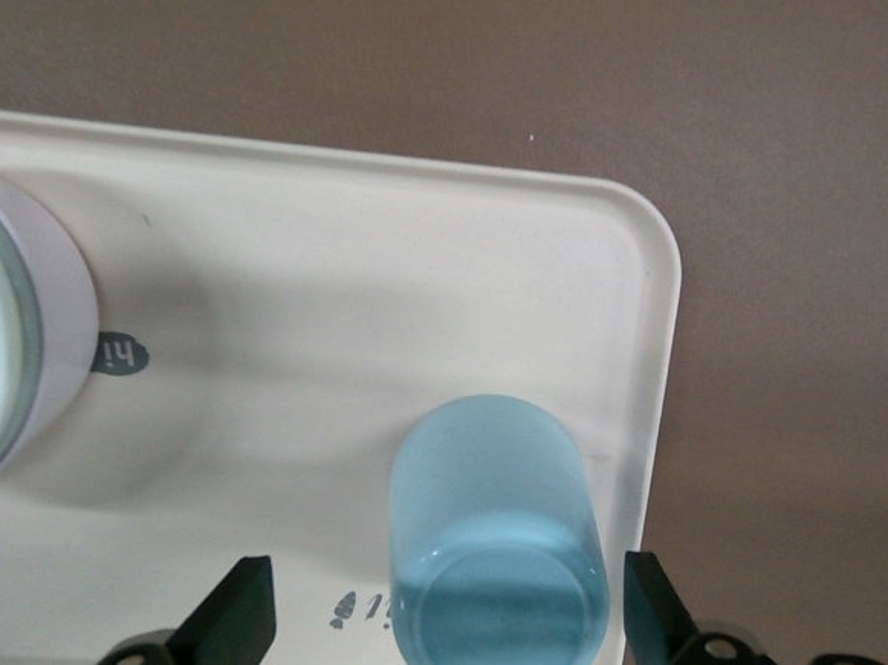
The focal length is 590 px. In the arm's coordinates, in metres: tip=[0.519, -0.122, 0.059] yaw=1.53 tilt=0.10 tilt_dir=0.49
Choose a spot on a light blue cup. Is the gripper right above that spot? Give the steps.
Light blue cup: at (500, 580)
Going straight down, the gripper lands at: (452, 565)
Gap right in the image ≈ 0.012 m
Gap up in the image ≈ 0.011 m (measured parallel to the ground, though from here the point appears below the landing spot)
Image right, in the arm's axes = (cos(yaw), sin(yaw)) = (cos(1.53), sin(1.53)) = (0.041, 0.999)
Image up, in the arm's axes = (-sin(yaw), cos(yaw)) = (-0.999, 0.041)
Move = gap right · image right + gap up · image up = 0.012 · (0.041, 0.999) + 0.011 · (-0.999, 0.041) = (-0.010, 0.012) m
New position = tip + move = (0.519, -0.122) + (-0.010, 0.012) = (0.509, -0.110) m
Length of the move = √((-0.010)² + 0.012²) = 0.016 m
Lined up (within 0.02 m)? 0.016 < 0.02, so yes
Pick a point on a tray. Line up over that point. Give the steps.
Tray: at (303, 297)
Going straight down, the gripper lands at: (452, 565)
Gap right in the image ≈ -0.052 m
Gap up in the image ≈ 0.070 m
Image right, in the arm's axes = (cos(yaw), sin(yaw)) = (cos(1.53), sin(1.53)) = (0.041, 0.999)
Image up, in the arm's axes = (-sin(yaw), cos(yaw)) = (-0.999, 0.041)
Move = gap right · image right + gap up · image up = -0.052 · (0.041, 0.999) + 0.070 · (-0.999, 0.041) = (-0.072, -0.049) m
New position = tip + move = (0.519, -0.122) + (-0.072, -0.049) = (0.447, -0.171) m
Length of the move = √((-0.072)² + (-0.049)²) = 0.087 m
Lined up before the move (within 0.02 m)? 0.087 ≥ 0.02, so no
